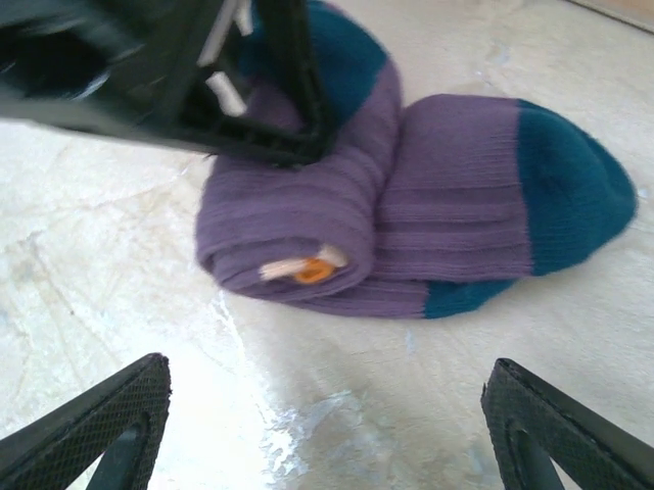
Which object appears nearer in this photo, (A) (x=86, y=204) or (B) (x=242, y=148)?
(B) (x=242, y=148)

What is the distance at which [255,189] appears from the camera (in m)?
0.121

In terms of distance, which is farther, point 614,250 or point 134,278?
point 134,278

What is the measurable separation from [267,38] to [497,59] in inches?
4.51

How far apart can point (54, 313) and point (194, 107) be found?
0.143 meters

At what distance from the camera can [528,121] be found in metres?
0.124

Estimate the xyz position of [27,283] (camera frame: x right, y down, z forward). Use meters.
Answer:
(-0.137, 0.019, 0.184)

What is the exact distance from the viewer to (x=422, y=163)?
0.139 meters

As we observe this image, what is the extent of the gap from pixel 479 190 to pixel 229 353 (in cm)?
10.6

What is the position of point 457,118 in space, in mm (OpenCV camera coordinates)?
(46, -43, 139)

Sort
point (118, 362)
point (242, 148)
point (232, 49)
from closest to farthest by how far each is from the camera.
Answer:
point (242, 148) < point (232, 49) < point (118, 362)

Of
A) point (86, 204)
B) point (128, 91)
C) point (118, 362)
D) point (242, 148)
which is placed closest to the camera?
point (128, 91)

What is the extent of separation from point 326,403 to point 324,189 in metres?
0.072

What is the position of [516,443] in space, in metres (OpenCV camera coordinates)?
(0.040, 0.042, 0.083)

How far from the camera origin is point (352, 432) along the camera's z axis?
0.131 meters

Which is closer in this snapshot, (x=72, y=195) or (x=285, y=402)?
(x=285, y=402)

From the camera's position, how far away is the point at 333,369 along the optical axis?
140 millimetres

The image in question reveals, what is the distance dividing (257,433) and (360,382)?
0.130ft

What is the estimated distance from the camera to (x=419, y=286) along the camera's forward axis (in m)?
0.136

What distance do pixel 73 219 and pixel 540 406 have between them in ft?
0.671

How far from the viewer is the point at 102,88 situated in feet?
0.203

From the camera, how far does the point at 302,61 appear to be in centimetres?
11.3

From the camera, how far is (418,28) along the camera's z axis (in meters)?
0.194
